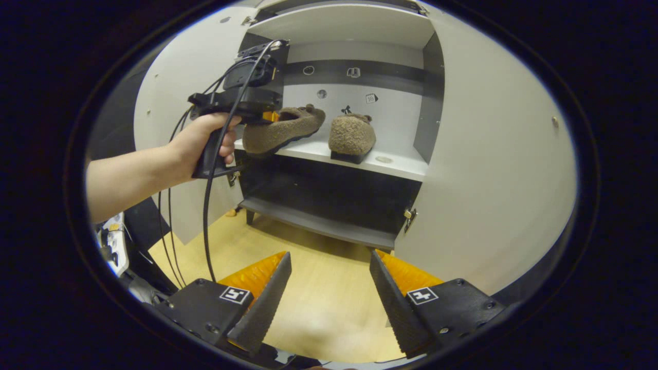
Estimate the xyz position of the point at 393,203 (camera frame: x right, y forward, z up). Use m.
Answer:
(0.196, 0.484, -0.051)

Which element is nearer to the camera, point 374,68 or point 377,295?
point 377,295

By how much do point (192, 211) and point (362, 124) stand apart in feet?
1.374

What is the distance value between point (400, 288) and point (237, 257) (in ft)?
1.526

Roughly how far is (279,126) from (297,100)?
1.110 ft

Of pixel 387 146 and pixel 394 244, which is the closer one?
pixel 394 244

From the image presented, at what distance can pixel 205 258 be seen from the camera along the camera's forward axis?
1.135 feet

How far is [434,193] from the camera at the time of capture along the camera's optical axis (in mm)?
215

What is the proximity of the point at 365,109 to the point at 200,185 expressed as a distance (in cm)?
53.6

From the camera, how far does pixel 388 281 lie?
0.090 meters

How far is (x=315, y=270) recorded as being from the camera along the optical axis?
38.3 cm

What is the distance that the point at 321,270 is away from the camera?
0.385 metres

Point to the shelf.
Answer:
[396, 162]

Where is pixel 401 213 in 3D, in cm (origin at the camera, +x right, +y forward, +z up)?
(20.6, 44.1, -7.8)

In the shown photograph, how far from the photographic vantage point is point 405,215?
0.289 metres

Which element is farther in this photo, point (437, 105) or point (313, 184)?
point (313, 184)

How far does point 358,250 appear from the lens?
17.95 inches

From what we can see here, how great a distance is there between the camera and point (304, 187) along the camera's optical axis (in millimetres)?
552
